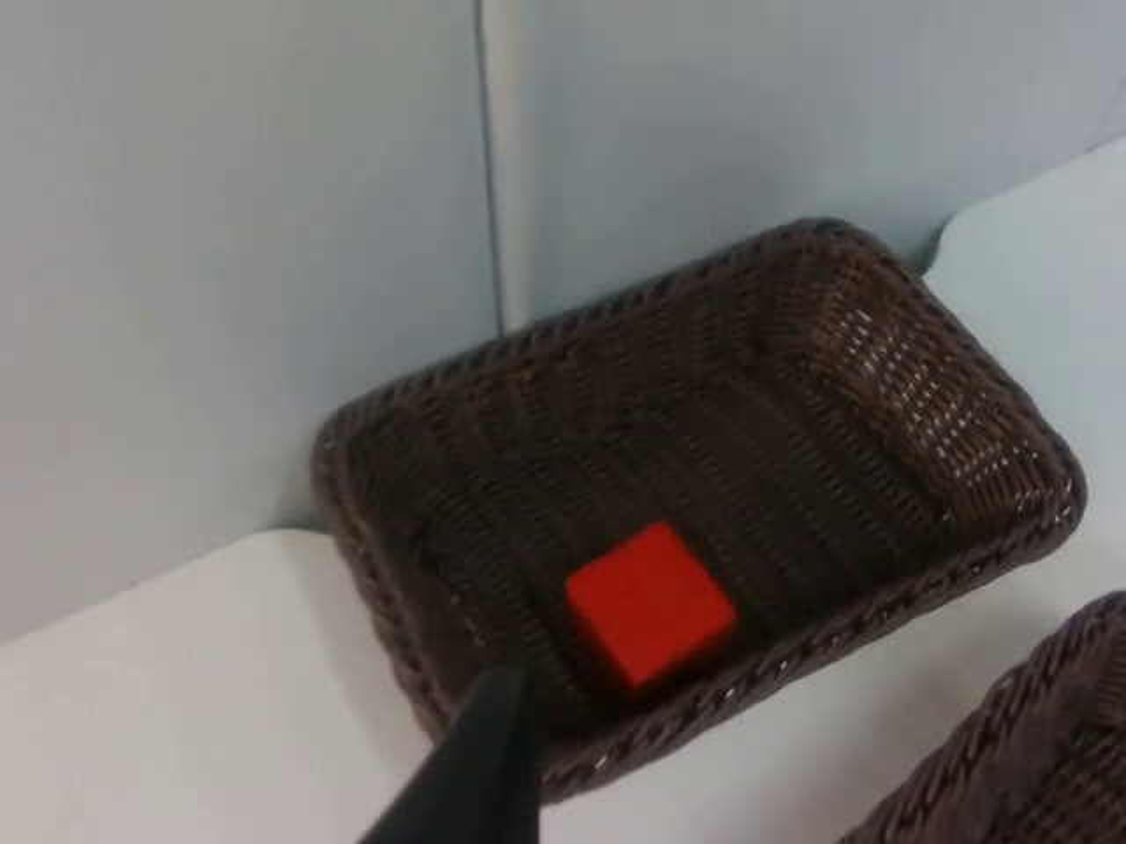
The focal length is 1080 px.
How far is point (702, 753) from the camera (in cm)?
45.3
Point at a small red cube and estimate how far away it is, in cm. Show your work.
Pixel: (646, 602)
Edge pixels: (613, 549), (687, 660)
Span in the image = sqrt((687 - 613)^2 + (660 - 549)^2) = 133 px
Physical span ≈ 5.2 cm
Distance from the camera = focal length * physical span / span in the image = 1080 * 5.2 / 133 = 42.2 cm
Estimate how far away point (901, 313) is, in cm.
50.4
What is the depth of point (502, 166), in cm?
39.9
